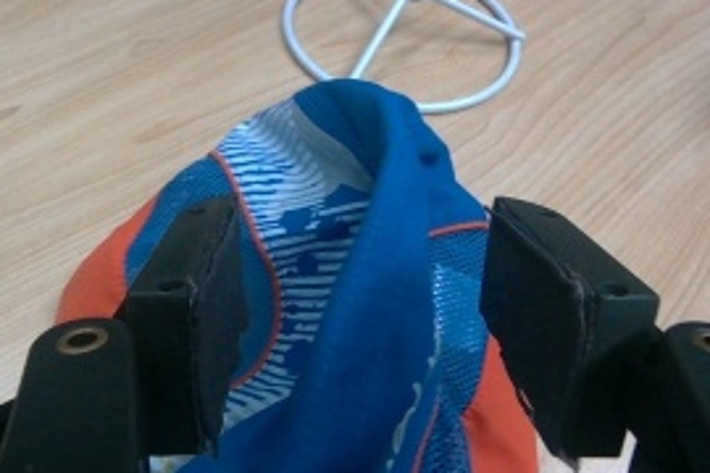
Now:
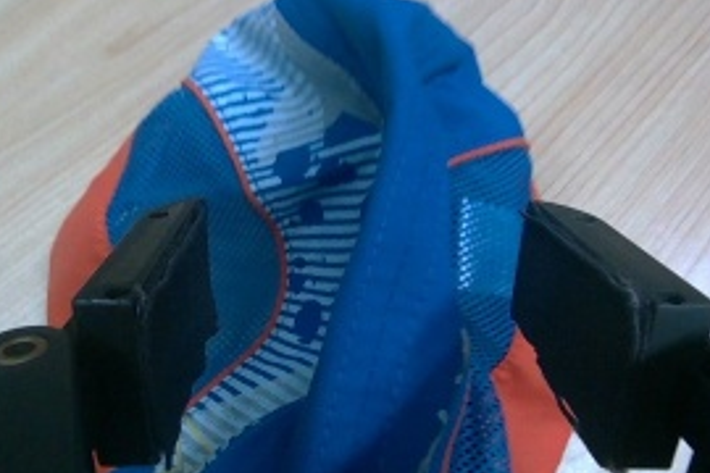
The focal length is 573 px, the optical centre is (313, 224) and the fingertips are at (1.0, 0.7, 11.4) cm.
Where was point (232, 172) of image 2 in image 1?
[243, 223]
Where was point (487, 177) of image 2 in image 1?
[458, 249]
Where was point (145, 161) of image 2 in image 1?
[166, 214]
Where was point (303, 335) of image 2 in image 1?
[290, 368]
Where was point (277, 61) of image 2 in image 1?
[289, 144]
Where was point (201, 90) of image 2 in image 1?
[223, 159]
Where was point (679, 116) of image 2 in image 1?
[620, 238]
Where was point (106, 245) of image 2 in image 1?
[122, 280]
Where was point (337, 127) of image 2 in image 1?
[336, 195]
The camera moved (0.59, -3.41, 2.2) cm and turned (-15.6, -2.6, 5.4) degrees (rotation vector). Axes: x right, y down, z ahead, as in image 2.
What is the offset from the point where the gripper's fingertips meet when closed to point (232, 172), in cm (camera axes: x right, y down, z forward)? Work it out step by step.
In image 1: (243, 223)
Lens distortion: small
Corrected for the turn = (243, 223) rotated by (15.6, 2.6, -5.4) degrees = (260, 69)
Disparity in y = 69 - 172 = -103 px
Pixels from centre = 69 - 224 = -155 px
Depth = (focal length * move down - pixels from centre * move ahead) / disparity = (573 * (-3.41) - (-155) * 2.2) / (-103) = (-1953.93 - (-341)) / (-103) = -1612.93 / (-103) = 15.7 cm
Right of the camera = (x - centre x) * depth / focal length = (232 - 313) * 15.7 / 573 = -2.2 cm
Down from the camera = (y - centre y) * depth / focal length = (172 - 224) * 15.7 / 573 = -1.4 cm
From the fingertips = (right, down, depth) - fingertips = (-2.2, -1.4, 15.7) - (1.0, 0.7, 11.4) = (-3.2, -2.1, 4.3) cm
Between the fingers? no
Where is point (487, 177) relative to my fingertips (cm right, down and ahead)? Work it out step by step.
In image 1: (458, 249)
Lens distortion: small
Corrected for the turn = (458, 249) rotated by (15.6, 2.6, -5.4) degrees = (485, 74)
Disparity in y = 74 - 177 = -103 px
Pixels from centre = 74 - 224 = -150 px
Depth = (focal length * move down - pixels from centre * move ahead) / disparity = (573 * (-3.41) - (-150) * 2.2) / (-103) = (-1953.93 - (-330)) / (-103) = -1623.93 / (-103) = 15.8 cm
Right of the camera = (x - centre x) * depth / focal length = (487 - 313) * 15.8 / 573 = 4.8 cm
Down from the camera = (y - centre y) * depth / focal length = (177 - 224) * 15.8 / 573 = -1.3 cm
From the fingertips = (right, down, depth) - fingertips = (4.8, -1.3, 15.8) - (1.0, 0.7, 11.4) = (3.8, -2.0, 4.4) cm
Between the fingers? no
